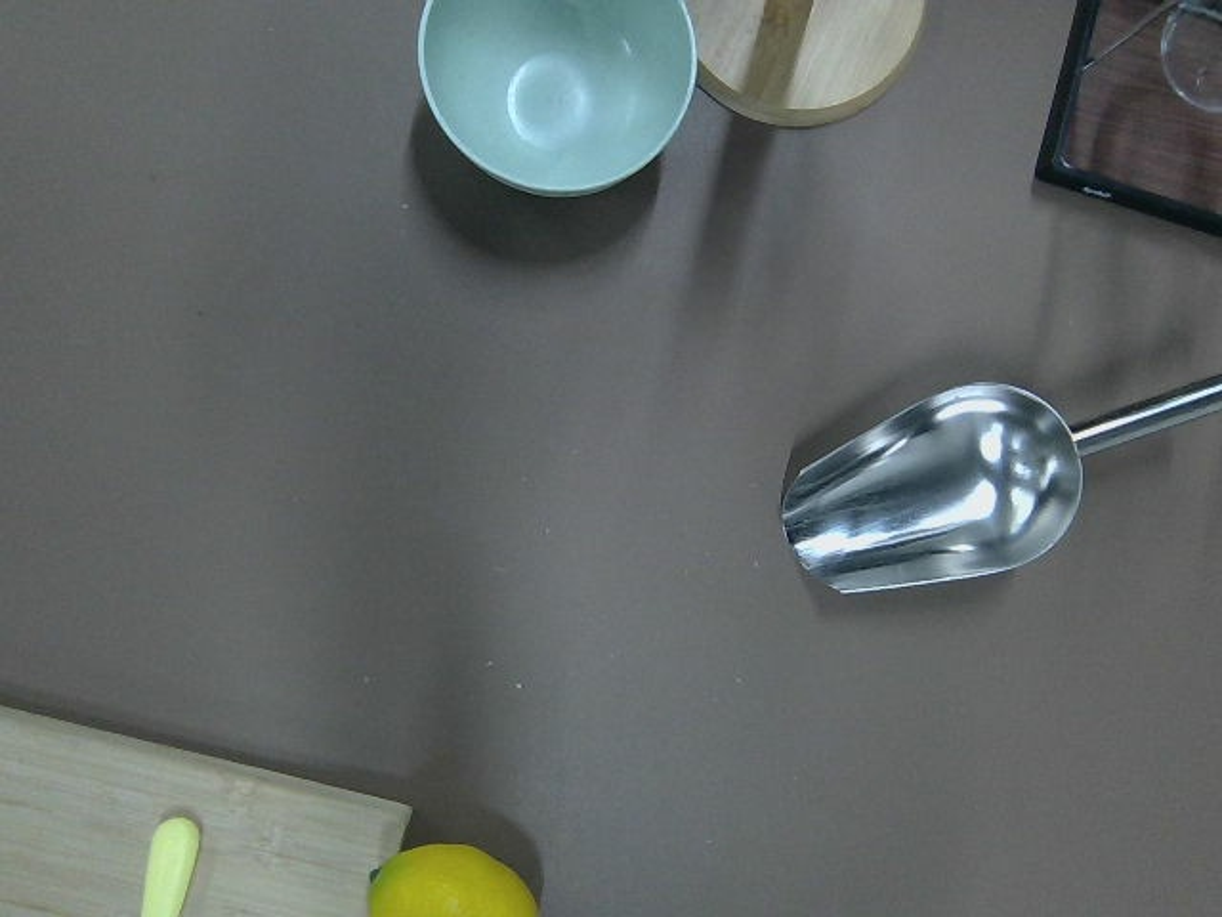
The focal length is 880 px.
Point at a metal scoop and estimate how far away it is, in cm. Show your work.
Pixel: (961, 488)
Endpoints: (991, 385), (1020, 564)
Size in pixels = √((1020 − 991)² + (564 − 385)²) = 181 px
Actual size ≈ 9.4 cm
Distance = focal length × actual size / size in pixels = 880 × 9.4 / 181 = 45.7 cm
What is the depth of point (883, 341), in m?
0.49
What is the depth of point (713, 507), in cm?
48.1
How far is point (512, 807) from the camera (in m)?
0.47
